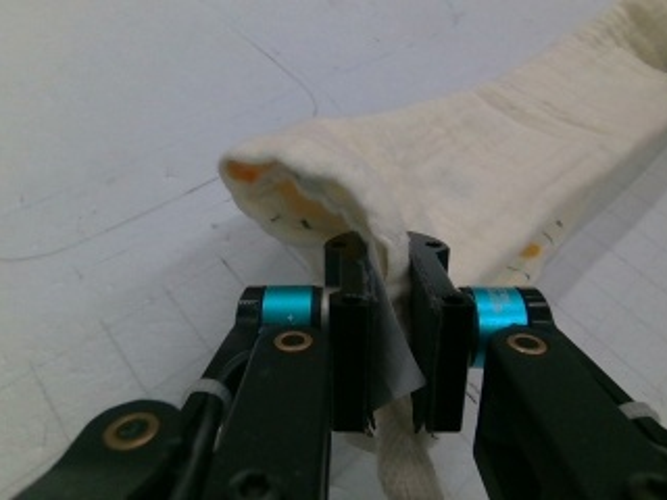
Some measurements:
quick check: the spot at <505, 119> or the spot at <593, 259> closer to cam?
The spot at <593, 259>.
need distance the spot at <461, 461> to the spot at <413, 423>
16 mm.
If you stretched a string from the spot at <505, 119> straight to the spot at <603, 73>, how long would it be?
79 mm.
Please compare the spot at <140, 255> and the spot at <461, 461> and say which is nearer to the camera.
The spot at <461, 461>.
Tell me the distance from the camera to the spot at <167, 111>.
188 mm.
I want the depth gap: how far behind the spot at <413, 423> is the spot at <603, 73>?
141 mm.
